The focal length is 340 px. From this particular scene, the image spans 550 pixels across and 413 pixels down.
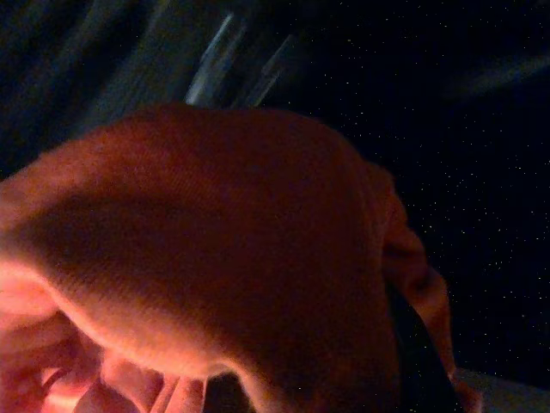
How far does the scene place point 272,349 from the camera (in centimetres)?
6.9

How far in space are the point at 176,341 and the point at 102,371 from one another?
7.3 cm

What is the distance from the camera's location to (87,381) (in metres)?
0.12

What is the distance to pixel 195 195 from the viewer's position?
81 mm

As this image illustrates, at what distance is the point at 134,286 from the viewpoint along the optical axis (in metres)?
0.07

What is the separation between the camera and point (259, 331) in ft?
0.23

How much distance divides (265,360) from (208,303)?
0.02 meters

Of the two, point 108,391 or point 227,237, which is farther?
point 108,391

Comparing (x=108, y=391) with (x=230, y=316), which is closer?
(x=230, y=316)

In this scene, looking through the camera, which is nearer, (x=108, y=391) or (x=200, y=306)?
(x=200, y=306)

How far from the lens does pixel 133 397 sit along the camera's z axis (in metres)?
0.12

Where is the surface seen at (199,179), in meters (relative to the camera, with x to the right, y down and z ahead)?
(-0.018, -0.006, 0.082)

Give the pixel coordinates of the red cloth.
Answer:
(215,258)

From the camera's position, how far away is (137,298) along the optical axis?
69mm

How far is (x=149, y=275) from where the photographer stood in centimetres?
7.1

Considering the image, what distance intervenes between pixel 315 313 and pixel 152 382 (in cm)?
7.8

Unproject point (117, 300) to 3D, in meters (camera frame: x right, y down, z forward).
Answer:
(-0.032, 0.020, 0.069)
